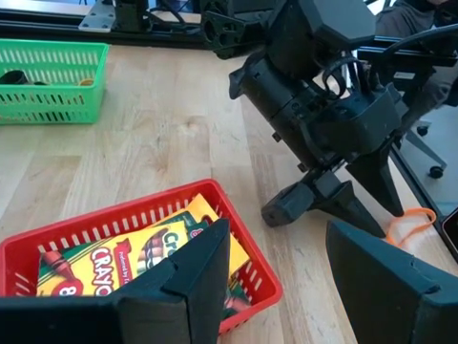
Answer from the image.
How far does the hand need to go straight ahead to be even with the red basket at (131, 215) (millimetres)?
about 112 mm
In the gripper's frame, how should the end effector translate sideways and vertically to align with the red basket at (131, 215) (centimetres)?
left: 10.2 cm and down: 5.3 cm
